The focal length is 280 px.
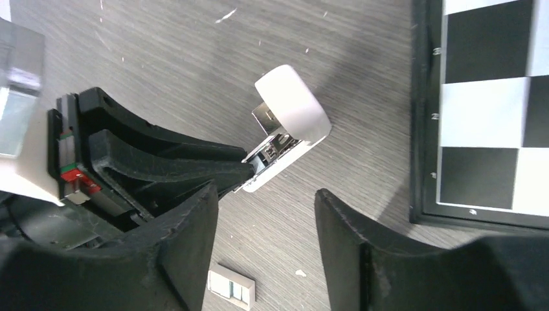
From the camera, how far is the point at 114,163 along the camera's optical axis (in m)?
0.136

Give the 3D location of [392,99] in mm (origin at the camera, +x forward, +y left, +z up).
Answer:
(187, -82, 40)

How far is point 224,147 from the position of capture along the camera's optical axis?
21.9 centimetres

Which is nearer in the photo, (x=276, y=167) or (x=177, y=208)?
(x=177, y=208)

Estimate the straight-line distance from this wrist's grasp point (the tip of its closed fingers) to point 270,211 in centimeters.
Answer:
12.0

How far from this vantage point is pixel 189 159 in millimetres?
204

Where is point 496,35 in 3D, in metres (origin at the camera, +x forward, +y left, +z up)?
(0.136, -0.111, 0.061)

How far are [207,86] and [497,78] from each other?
219 millimetres

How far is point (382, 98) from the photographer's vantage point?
0.190 m

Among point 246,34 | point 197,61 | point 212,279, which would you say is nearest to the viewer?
point 246,34

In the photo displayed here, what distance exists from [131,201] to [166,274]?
99mm

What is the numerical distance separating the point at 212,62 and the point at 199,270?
0.201 m

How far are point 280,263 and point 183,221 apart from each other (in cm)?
20.3

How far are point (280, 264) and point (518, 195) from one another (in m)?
0.197

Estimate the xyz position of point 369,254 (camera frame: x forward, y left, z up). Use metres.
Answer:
(0.067, -0.024, -0.023)

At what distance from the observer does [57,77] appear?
41.5 centimetres

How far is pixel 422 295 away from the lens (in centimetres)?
5.0

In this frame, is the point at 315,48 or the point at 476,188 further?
the point at 315,48

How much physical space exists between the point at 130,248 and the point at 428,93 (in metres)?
0.164

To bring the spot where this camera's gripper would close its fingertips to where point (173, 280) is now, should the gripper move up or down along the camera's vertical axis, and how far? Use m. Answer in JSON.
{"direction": "down", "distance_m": 0.018}

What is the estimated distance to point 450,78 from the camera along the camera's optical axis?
0.493 feet

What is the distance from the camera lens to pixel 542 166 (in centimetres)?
14.0

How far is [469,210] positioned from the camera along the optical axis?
161 millimetres

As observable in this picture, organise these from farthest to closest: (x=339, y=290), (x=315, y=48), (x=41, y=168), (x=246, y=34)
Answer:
(x=246, y=34) > (x=315, y=48) > (x=41, y=168) > (x=339, y=290)

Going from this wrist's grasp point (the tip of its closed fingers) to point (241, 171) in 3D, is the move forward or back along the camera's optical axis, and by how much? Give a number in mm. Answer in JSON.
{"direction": "forward", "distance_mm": 67}

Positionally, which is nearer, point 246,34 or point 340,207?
point 340,207

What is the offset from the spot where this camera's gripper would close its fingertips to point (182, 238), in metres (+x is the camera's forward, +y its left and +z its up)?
(-0.060, 0.025, -0.007)
